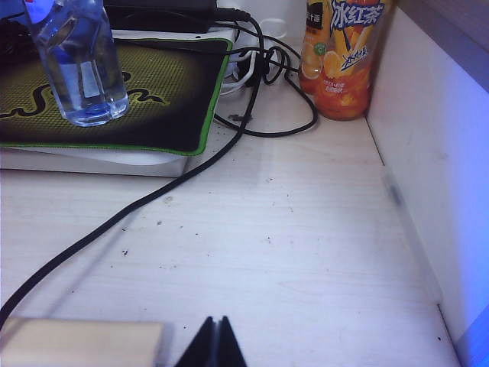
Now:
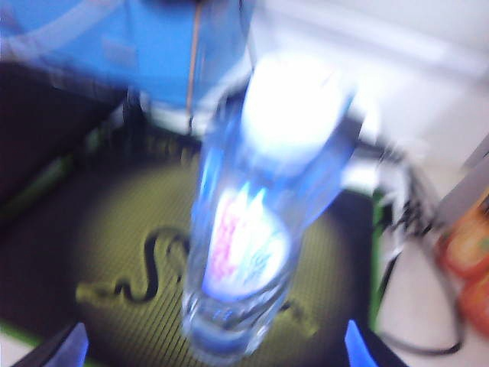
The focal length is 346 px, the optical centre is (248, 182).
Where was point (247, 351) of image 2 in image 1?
[114, 116]
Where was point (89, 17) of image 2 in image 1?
out of view
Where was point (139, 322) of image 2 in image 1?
[31, 121]
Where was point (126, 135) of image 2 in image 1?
[15, 51]
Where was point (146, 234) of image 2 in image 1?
[34, 89]
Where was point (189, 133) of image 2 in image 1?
hidden
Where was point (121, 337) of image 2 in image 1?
[18, 128]
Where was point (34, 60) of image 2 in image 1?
out of view
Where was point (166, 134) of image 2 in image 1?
hidden
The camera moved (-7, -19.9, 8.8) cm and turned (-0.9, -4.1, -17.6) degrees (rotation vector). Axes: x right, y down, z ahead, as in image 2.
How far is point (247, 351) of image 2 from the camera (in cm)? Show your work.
Same point in image 1: (114, 116)
Lens distortion: small
Corrected for the turn = (114, 116) rotated by (0.9, 4.1, 17.6) degrees = (167, 79)
Parallax in y = 79 - 351 = -272 px
Pixels from centre = 79 - 182 = -103 px
Depth = (focal length * move down - pixels from centre * move ahead) / parallax = (346 * (-19.9) - (-103) * 8.8) / (-272) = (-6885.4 - (-906.4)) / (-272) = -5979 / (-272) = 22.0 cm
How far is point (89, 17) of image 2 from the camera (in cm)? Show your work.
Same point in image 1: out of view, so can't triangulate
Estimated depth ≈ 37.0 cm
